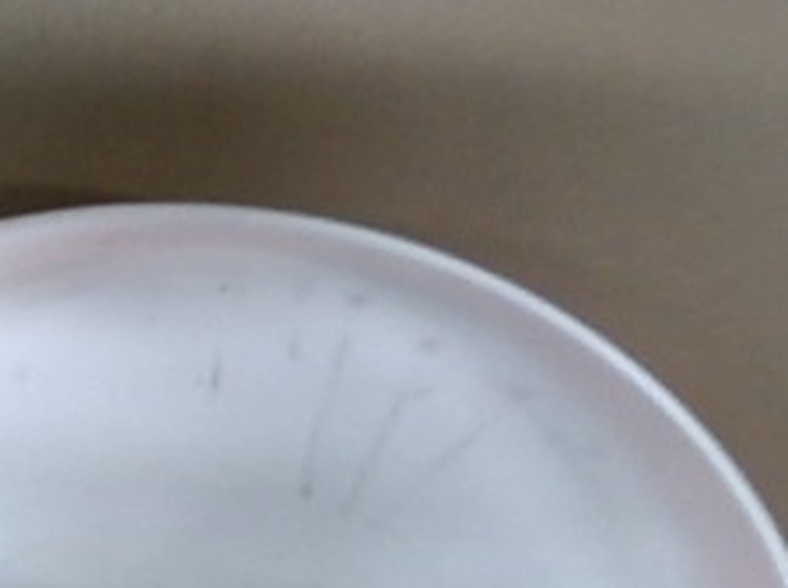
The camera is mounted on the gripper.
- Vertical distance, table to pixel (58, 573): 0.0 inches
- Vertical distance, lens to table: 7.0 inches
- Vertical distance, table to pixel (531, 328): 0.6 inches
